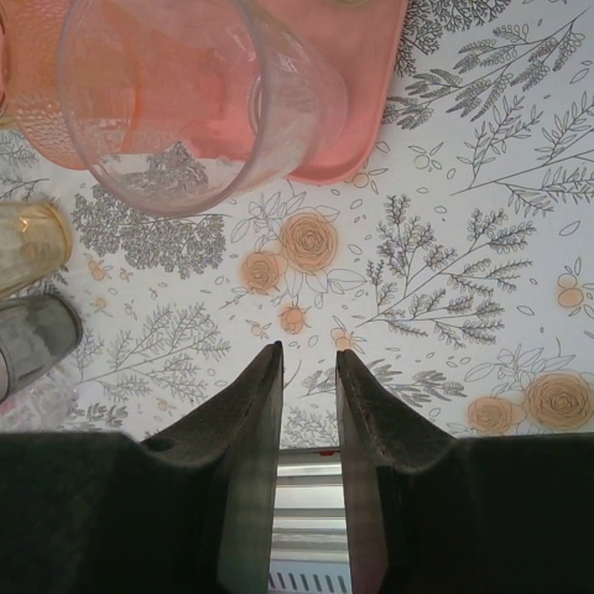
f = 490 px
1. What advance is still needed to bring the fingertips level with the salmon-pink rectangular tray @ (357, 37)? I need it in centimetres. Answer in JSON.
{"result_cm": 19.5}
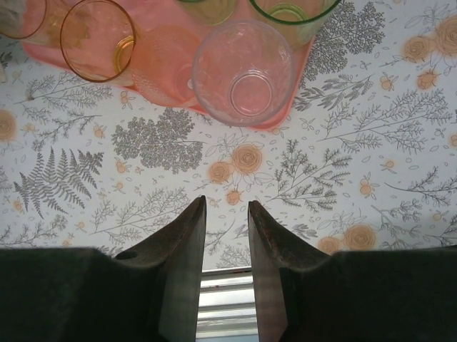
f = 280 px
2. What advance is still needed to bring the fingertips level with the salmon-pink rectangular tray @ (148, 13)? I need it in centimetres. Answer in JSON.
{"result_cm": 30.7}
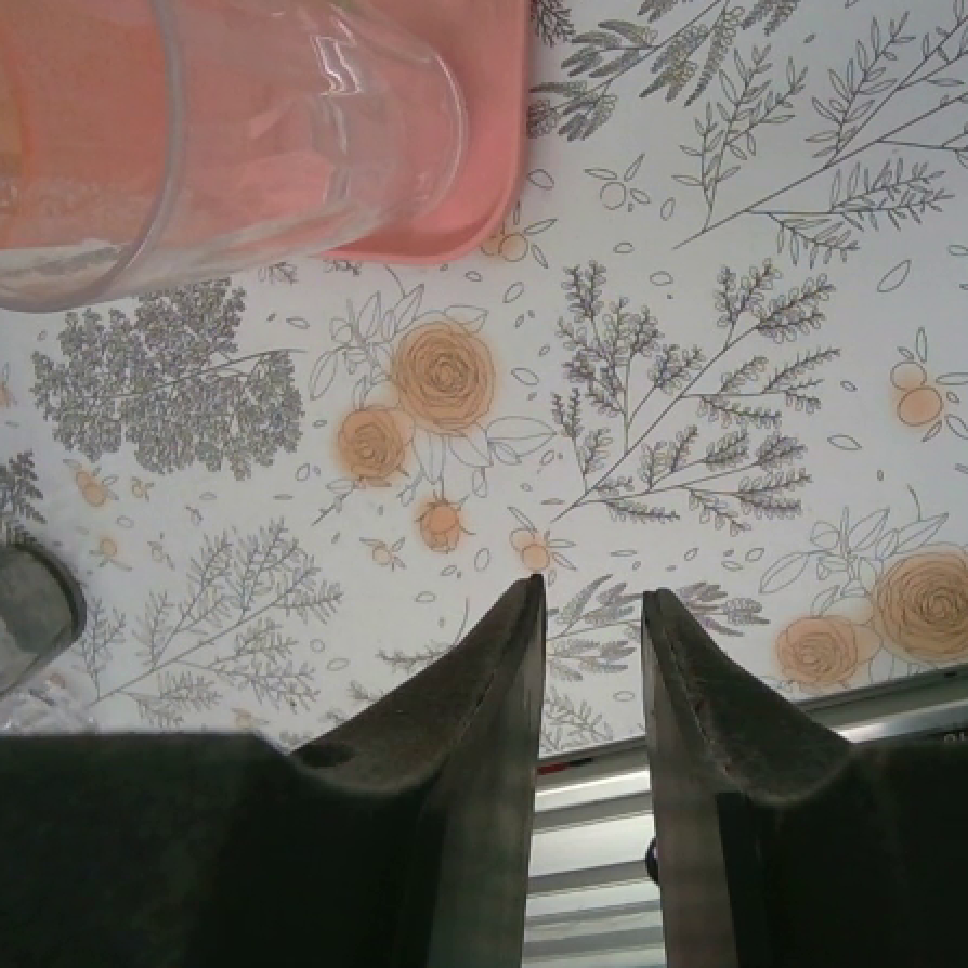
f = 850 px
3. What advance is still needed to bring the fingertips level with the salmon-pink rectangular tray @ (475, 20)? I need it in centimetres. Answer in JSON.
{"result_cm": 19.0}
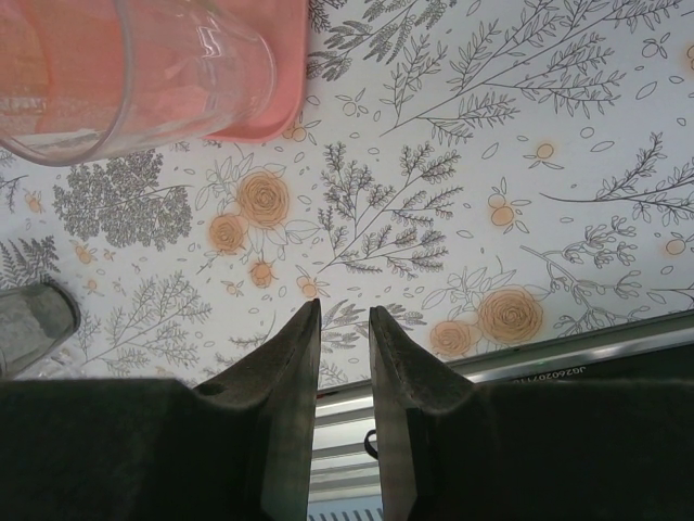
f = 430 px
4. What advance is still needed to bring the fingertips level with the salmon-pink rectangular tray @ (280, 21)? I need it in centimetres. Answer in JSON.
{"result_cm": 18.7}
